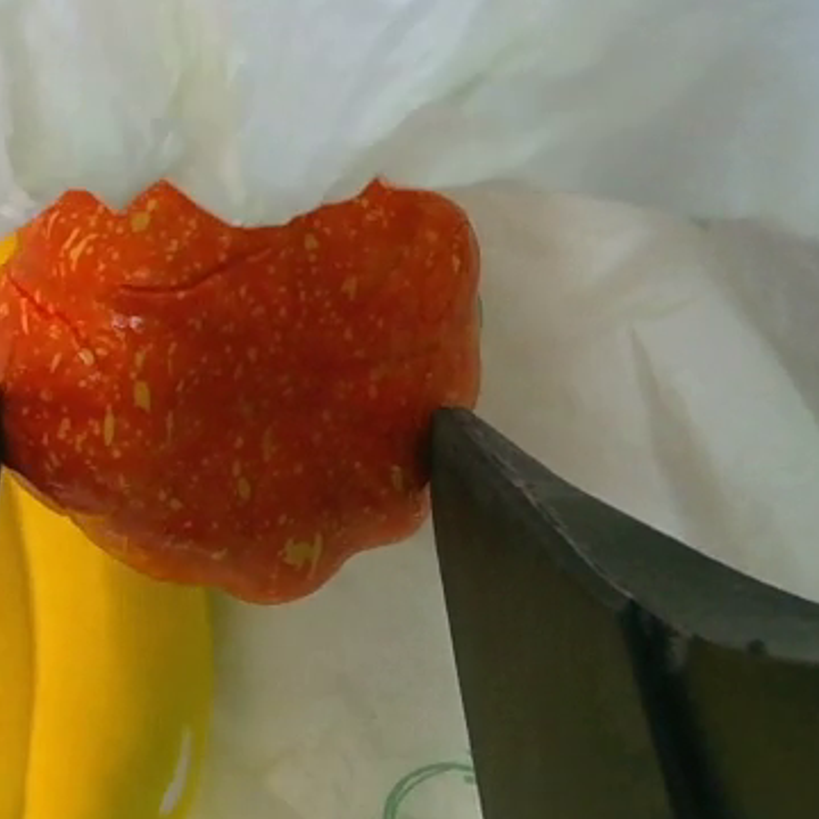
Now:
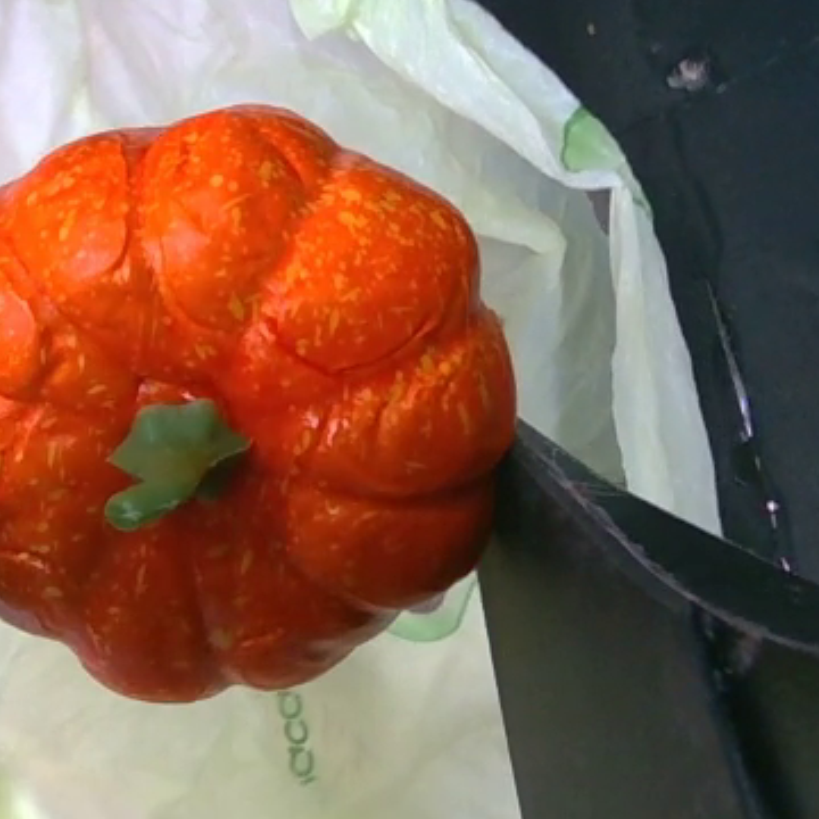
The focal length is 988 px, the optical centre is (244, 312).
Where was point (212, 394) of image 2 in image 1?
moved
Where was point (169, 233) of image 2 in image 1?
moved
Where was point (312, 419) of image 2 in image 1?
moved
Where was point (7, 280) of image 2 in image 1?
moved
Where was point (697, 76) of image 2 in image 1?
out of view
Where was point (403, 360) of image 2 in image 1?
moved
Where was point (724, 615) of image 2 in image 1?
on the gripper
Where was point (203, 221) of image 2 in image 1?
moved
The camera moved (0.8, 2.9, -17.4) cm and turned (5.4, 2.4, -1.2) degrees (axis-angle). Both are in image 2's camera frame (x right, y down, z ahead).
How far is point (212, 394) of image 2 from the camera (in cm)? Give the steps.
In image 1: it moved, so can't triangulate
Estimated depth ≈ 11.6 cm
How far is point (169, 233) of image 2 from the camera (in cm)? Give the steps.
In image 1: it moved, so can't triangulate
Estimated depth ≈ 11.2 cm
